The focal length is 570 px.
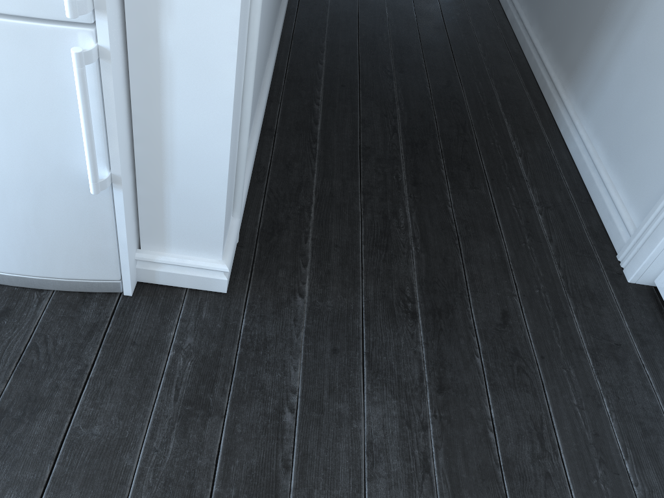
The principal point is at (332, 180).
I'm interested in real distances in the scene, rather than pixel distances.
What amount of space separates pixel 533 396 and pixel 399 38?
2.05m

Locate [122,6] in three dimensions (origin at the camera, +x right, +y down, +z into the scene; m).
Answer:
(-0.41, -0.35, 1.13)

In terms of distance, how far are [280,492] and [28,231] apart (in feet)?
2.83

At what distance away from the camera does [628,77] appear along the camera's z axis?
7.28 feet

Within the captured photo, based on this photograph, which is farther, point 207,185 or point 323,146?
point 323,146

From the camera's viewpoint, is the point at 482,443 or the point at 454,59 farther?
the point at 454,59

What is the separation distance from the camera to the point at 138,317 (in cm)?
155

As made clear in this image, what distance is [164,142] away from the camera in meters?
1.33

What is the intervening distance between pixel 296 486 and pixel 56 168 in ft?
2.94

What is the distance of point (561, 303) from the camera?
185cm

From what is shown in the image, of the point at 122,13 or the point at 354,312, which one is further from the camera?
the point at 354,312

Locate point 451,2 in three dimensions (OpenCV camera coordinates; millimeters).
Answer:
(754, -1122, 3600)

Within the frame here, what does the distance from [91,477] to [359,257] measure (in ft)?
3.13

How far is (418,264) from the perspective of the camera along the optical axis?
187 centimetres

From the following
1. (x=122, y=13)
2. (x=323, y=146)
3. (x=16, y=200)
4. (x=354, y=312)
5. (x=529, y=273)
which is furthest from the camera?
(x=323, y=146)

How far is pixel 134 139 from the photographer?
1325 mm

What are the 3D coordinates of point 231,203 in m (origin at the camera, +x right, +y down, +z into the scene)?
(-0.29, 0.06, 1.64)

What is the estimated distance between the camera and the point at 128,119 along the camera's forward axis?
129 cm

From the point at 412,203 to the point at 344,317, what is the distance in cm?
59

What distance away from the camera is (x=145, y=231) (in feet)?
5.00

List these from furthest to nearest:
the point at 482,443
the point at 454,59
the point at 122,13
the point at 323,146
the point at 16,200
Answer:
the point at 454,59 → the point at 323,146 → the point at 482,443 → the point at 16,200 → the point at 122,13

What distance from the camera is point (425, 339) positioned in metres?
1.66

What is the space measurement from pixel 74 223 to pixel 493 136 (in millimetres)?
1782
